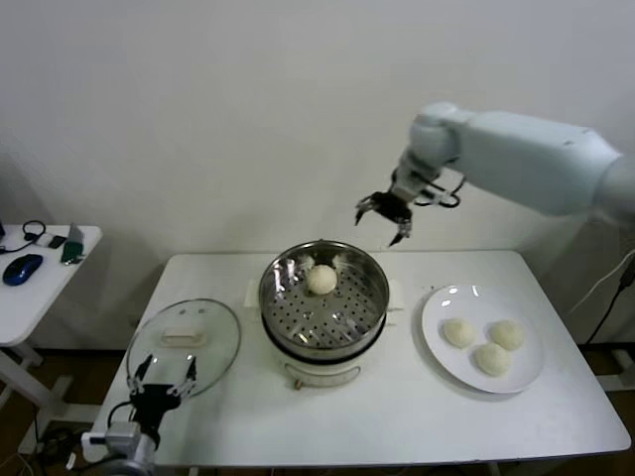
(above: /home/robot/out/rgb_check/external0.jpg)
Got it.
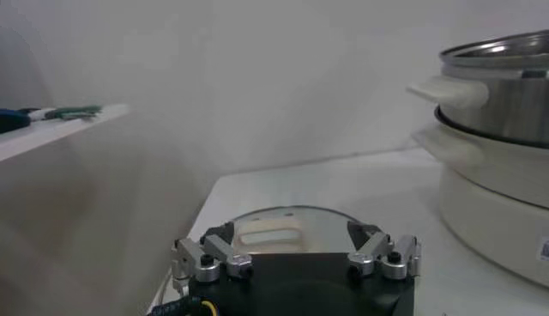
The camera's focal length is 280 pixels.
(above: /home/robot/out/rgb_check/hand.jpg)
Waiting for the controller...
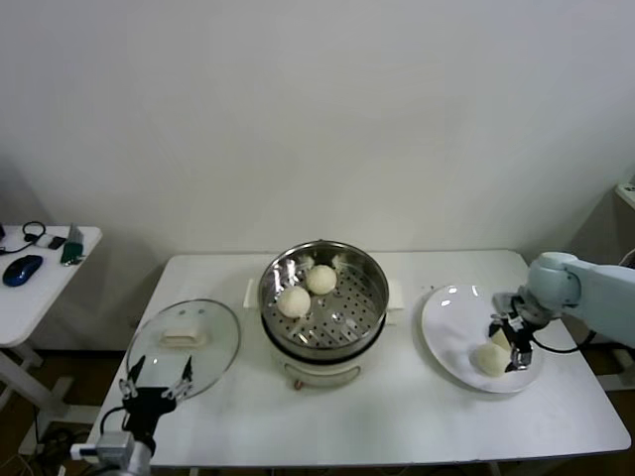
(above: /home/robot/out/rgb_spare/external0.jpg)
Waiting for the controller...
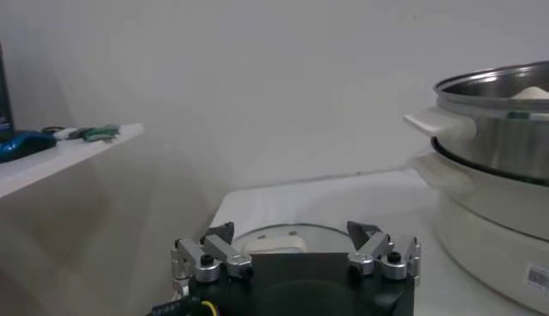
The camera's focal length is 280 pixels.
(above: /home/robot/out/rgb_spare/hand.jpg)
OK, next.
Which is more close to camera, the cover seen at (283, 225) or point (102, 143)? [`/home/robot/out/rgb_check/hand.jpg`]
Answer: The cover seen at (283, 225)
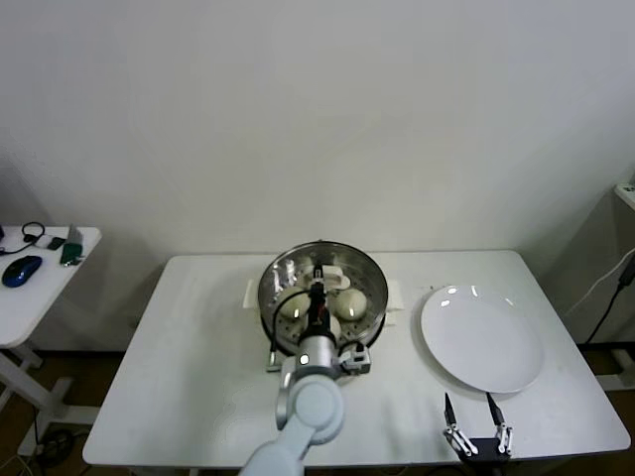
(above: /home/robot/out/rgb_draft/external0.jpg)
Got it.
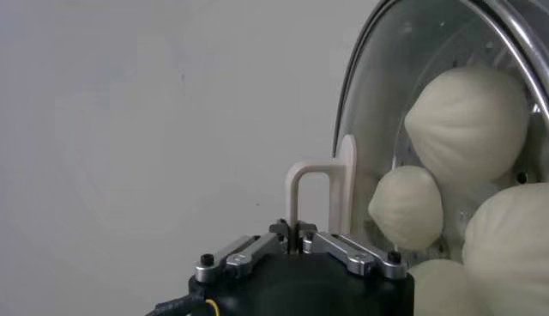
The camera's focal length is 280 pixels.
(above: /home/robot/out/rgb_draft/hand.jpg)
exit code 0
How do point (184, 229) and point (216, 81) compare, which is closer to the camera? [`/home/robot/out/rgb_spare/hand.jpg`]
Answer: Point (216, 81)
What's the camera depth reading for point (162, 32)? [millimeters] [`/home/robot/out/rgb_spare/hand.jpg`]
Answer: 591 mm
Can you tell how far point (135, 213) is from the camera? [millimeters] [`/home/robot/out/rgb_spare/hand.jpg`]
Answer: 740 mm
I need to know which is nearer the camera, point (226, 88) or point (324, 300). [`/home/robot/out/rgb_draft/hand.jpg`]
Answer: Point (324, 300)
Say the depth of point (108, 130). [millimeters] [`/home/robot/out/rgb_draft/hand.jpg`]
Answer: 503 mm
